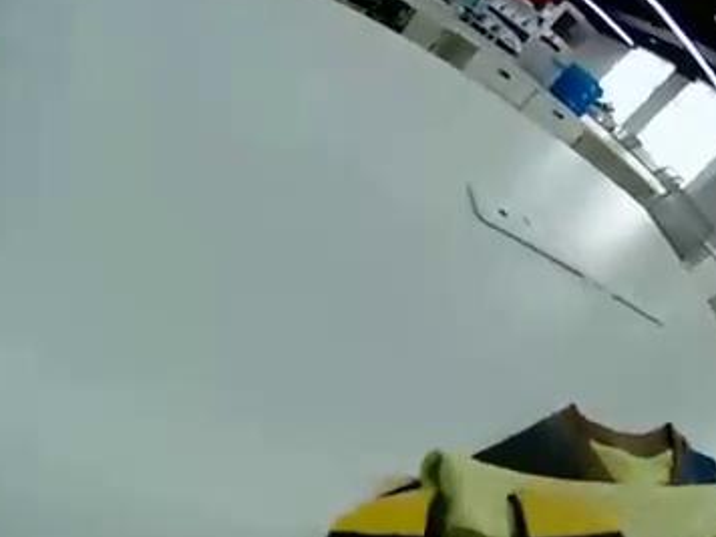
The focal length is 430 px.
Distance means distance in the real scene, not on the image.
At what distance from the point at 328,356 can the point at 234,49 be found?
0.302 meters

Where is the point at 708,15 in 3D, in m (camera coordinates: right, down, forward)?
(3.407, -2.963, 2.750)

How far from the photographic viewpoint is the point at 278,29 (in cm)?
42.8

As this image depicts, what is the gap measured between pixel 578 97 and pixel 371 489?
2.670 meters

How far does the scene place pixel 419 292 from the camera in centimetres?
21.8

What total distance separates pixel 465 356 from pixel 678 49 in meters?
7.248

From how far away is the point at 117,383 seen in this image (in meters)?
0.115

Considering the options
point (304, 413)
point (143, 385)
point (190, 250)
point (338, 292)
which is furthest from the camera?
point (338, 292)

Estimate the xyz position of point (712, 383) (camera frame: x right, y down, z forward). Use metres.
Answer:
(0.431, 0.136, 0.372)

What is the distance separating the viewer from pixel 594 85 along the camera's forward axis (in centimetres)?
210.5

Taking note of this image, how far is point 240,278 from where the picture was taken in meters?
0.169

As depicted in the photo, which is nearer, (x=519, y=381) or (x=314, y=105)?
(x=519, y=381)

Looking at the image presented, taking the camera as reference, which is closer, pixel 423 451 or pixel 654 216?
pixel 423 451

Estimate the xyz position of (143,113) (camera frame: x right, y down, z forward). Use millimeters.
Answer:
(-129, -89, 211)

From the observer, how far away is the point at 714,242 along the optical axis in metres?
3.014

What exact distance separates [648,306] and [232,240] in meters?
0.458

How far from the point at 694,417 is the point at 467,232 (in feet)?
0.923

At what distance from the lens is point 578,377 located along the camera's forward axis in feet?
0.766

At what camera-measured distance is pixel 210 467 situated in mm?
112

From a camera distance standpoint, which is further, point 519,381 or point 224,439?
point 519,381

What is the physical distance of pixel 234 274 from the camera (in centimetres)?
16.9

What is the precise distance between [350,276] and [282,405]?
0.261 ft

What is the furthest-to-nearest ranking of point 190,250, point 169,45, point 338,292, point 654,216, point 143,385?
point 654,216, point 169,45, point 338,292, point 190,250, point 143,385
